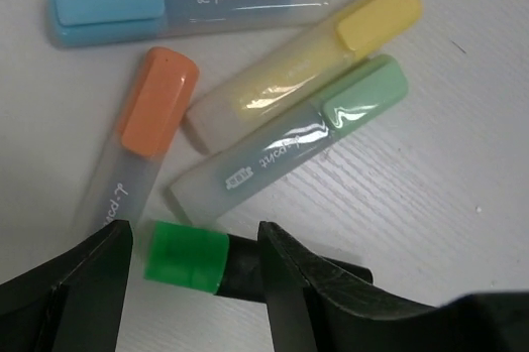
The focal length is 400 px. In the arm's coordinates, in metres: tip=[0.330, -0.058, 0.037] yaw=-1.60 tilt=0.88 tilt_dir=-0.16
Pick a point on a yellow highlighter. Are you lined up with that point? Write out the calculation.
Yellow highlighter: at (297, 70)
Spot straight below the gripper: (188, 223)
Gap right in the picture ~ 0.047 m
Gap up in the picture ~ 0.066 m
Picture right, in the arm's axes = (cos(yaw), sin(yaw)) = (cos(-1.60), sin(-1.60)) = (-0.029, -1.000)
Picture up, in the arm's axes = (-sin(yaw), cos(yaw)) = (1.000, -0.029)
Move = gap right * picture right + gap up * picture up = 0.047 * (-0.029, -1.000) + 0.066 * (1.000, -0.029) = (0.065, -0.049) m
Target = tip + move = (0.330, -0.058) + (0.065, -0.049) = (0.395, -0.107) m
Distance to move = sqrt(0.065**2 + (-0.049)**2) = 0.081 m
Lined up (within 0.02 m)? 0.081 >= 0.02, so no
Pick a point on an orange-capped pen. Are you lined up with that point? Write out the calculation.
Orange-capped pen: at (121, 183)
Spot straight below the gripper: (188, 223)
Gap right in the picture ~ -0.028 m
Gap up in the picture ~ 0.018 m
Picture right, in the arm's axes = (cos(yaw), sin(yaw)) = (cos(-1.60), sin(-1.60)) = (-0.029, -1.000)
Picture up, in the arm's axes = (-sin(yaw), cos(yaw)) = (1.000, -0.029)
Move = gap right * picture right + gap up * picture up = -0.028 * (-0.029, -1.000) + 0.018 * (1.000, -0.029) = (0.019, 0.027) m
Target = tip + move = (0.330, -0.058) + (0.019, 0.027) = (0.349, -0.031) m
Distance to move = sqrt(0.019**2 + 0.027**2) = 0.033 m
Lined up (within 0.02 m)? 0.033 >= 0.02, so no
